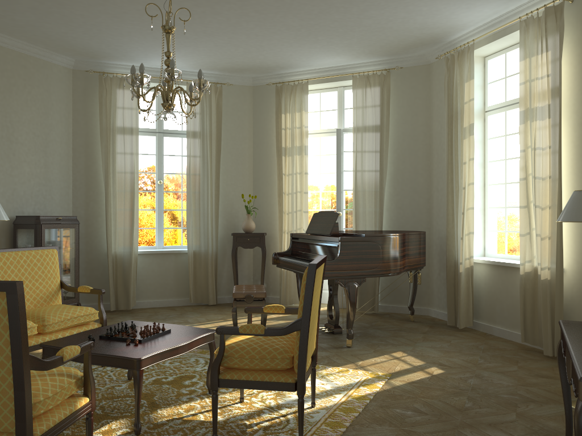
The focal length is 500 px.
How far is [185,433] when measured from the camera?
315cm

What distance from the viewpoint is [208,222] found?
7695 millimetres

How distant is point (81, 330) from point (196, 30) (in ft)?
12.2

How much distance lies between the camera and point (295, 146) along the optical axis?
765 centimetres

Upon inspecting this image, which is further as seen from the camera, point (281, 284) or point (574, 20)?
point (281, 284)

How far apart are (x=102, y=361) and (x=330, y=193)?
524 centimetres

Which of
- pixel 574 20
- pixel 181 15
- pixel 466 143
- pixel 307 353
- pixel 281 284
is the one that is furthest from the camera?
pixel 281 284

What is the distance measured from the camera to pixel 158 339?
355 cm

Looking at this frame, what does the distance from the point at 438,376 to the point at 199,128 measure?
16.8 feet

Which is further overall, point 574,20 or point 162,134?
point 162,134

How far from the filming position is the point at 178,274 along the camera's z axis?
7.75m

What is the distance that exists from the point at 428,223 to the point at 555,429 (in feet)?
13.1

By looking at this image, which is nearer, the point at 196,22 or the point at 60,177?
the point at 196,22

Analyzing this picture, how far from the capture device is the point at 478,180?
6.37m

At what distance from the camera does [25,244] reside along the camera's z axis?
621cm

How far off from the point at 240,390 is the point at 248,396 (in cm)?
16

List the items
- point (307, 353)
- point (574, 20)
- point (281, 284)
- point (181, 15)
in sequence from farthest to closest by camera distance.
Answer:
point (281, 284), point (181, 15), point (574, 20), point (307, 353)

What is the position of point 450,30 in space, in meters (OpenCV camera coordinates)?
(1.91, -2.25, 6.03)

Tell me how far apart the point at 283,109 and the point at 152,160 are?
2.22 metres

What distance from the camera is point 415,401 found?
12.2 feet

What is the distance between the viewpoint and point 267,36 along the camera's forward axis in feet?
20.4

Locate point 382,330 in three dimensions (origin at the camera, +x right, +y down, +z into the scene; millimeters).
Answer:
(1095, 1354, 6047)

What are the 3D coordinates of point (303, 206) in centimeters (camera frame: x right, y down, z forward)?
(19, -18, 768)
